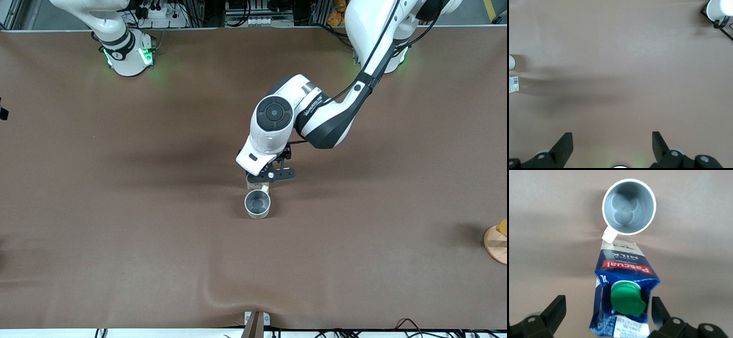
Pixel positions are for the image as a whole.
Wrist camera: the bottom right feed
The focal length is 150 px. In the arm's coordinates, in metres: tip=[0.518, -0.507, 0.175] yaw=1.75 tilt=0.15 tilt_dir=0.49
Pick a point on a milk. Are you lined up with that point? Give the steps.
Milk: pixel (622, 298)
Where the gripper would land: (609, 304)
Offset right in the picture ≈ 0.015 m
Offset up in the picture ≈ 0.017 m
Picture right, in the arm's axes = (cos(yaw), sin(yaw)) = (cos(1.75), sin(1.75)) = (-0.178, 0.984)
Picture up, in the arm's axes = (-sin(yaw), cos(yaw)) = (-0.984, -0.178)
Move = offset right × picture right + offset up × picture up = 0.015 × (-0.178, 0.984) + 0.017 × (-0.984, -0.178) = (-0.019, 0.012) m
New position = tip + move = (0.518, -0.507) + (-0.019, 0.012) = (0.499, -0.495) m
Length of the move = √((-0.019)² + 0.012²) = 0.022 m
Lined up (within 0.02 m)? 0.022 ≥ 0.02, so no
